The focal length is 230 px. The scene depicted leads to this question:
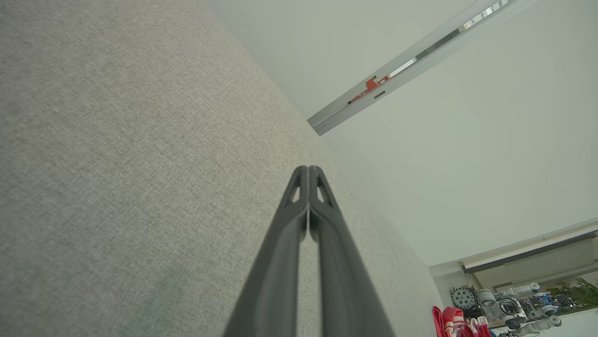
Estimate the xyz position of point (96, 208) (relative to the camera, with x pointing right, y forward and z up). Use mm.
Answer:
(-122, 131, -29)

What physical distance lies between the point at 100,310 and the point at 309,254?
18.2 centimetres

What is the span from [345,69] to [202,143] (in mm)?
581

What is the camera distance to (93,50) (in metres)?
0.17

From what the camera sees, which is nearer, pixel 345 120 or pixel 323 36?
pixel 323 36

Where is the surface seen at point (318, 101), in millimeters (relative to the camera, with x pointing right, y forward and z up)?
(61, 747, 193)

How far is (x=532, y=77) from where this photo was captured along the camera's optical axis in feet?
2.00

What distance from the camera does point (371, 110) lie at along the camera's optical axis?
2.411ft

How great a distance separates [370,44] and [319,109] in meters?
0.24

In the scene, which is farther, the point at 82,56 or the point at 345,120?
the point at 345,120

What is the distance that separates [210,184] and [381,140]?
0.70 metres

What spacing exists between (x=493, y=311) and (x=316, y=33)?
3.06 metres

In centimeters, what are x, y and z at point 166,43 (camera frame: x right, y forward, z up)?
(-14.2, 23.7, 12.5)

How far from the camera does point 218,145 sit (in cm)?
22.4

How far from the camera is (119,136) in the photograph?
0.16 metres

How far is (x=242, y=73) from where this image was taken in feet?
1.09

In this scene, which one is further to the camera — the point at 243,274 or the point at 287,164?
the point at 287,164

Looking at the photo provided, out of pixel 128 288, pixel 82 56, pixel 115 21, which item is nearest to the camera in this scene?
pixel 128 288

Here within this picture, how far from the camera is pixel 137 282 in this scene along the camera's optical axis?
0.431 ft

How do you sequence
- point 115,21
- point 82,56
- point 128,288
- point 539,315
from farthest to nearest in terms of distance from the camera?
point 539,315
point 115,21
point 82,56
point 128,288

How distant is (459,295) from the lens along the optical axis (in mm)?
2311

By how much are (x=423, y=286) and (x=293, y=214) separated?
0.59m

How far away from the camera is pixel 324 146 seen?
45.3 centimetres
